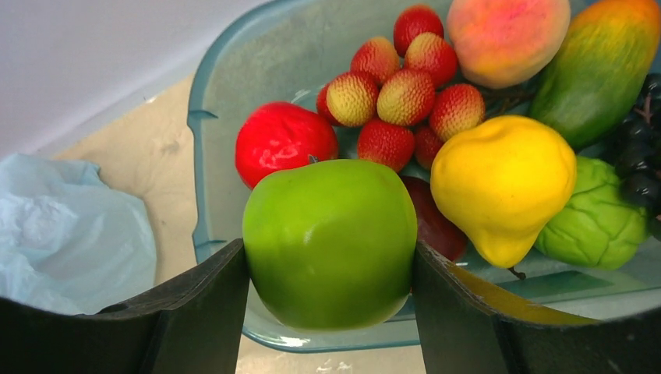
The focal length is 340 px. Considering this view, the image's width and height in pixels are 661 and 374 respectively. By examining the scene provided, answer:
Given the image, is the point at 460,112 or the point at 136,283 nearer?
the point at 460,112

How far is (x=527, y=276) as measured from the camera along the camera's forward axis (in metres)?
0.233

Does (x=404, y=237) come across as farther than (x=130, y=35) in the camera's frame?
No

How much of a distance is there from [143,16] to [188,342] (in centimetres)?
36.2

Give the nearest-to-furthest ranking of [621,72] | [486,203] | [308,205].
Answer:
[308,205], [486,203], [621,72]

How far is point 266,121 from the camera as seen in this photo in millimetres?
245

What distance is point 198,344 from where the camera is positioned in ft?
0.265

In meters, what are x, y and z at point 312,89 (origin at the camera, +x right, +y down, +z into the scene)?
(-0.023, -0.099, 0.328)

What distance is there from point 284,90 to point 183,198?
0.148 meters

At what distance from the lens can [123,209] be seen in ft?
1.052

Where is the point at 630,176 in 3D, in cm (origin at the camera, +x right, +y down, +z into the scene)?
(16.3, -0.9, 18.6)

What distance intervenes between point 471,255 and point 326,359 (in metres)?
0.144

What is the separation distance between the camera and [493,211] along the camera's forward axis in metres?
0.177

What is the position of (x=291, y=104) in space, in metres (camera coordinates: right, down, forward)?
(-0.034, -0.065, 0.254)

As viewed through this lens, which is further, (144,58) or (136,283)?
(144,58)

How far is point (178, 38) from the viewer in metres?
0.363

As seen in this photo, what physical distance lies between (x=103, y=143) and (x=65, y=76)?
0.247 feet

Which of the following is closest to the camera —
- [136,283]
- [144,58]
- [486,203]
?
[486,203]

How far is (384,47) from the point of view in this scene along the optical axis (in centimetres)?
23.9

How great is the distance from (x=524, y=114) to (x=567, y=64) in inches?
1.75

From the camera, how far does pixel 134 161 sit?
363 mm

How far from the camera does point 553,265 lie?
22.9 centimetres

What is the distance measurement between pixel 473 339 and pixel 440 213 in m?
0.146
